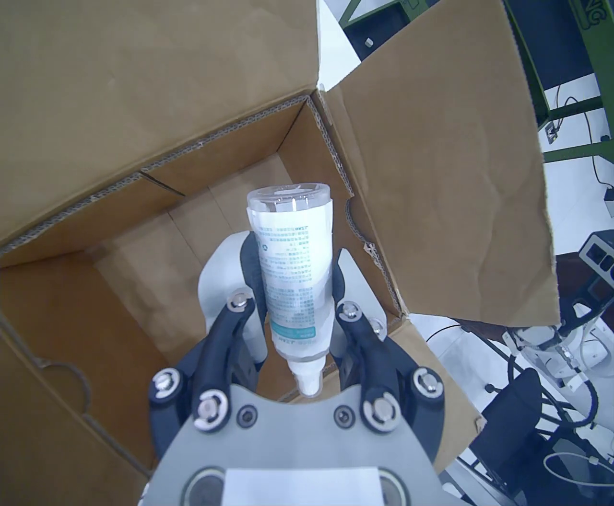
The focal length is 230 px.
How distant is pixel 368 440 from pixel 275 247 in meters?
0.08

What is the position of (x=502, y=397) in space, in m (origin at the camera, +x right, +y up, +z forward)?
(0.862, -0.600, 0.898)

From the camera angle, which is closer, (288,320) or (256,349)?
(256,349)

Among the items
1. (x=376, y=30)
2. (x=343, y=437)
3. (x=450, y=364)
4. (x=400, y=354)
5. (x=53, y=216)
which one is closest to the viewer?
(x=343, y=437)

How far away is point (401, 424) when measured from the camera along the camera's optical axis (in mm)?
59

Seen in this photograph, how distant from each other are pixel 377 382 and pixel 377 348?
12 millimetres

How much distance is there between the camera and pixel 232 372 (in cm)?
7.4

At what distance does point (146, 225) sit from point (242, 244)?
0.26m

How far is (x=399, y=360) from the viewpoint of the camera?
0.08m

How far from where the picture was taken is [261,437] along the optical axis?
57 mm

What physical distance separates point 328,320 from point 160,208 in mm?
271

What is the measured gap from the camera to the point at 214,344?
0.253 feet

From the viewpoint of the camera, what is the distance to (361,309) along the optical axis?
9.6 cm

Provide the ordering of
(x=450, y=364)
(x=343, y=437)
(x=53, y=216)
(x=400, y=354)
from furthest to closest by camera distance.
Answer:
(x=450, y=364)
(x=53, y=216)
(x=400, y=354)
(x=343, y=437)

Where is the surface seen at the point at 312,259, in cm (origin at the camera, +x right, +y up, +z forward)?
(0.7, -0.2, 11.1)

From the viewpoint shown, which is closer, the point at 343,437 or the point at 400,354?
the point at 343,437

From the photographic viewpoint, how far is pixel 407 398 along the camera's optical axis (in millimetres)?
69

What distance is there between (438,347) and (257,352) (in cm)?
157.0

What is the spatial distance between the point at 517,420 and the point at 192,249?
1.43 metres

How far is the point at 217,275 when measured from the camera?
103mm

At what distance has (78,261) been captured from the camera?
25.5 centimetres

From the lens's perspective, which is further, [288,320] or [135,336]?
[135,336]

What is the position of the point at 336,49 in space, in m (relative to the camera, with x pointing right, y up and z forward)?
(0.058, 0.315, 0.335)
